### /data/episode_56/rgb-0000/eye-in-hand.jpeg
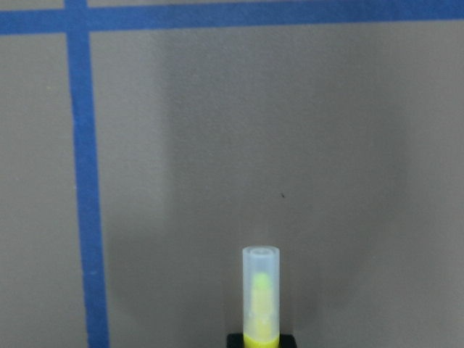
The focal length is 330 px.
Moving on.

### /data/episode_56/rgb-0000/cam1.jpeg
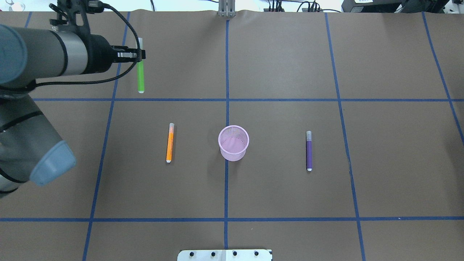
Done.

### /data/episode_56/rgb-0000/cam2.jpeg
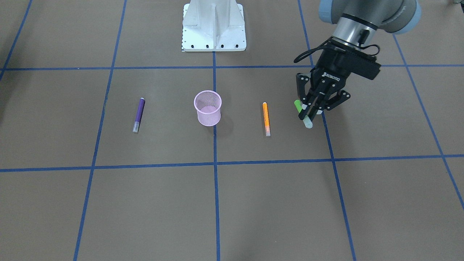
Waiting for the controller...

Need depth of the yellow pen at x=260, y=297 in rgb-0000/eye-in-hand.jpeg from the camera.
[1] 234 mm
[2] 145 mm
2
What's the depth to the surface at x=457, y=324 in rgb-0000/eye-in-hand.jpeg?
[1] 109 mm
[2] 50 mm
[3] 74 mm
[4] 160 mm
4
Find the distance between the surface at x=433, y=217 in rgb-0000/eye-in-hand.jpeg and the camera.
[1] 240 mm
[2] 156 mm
2
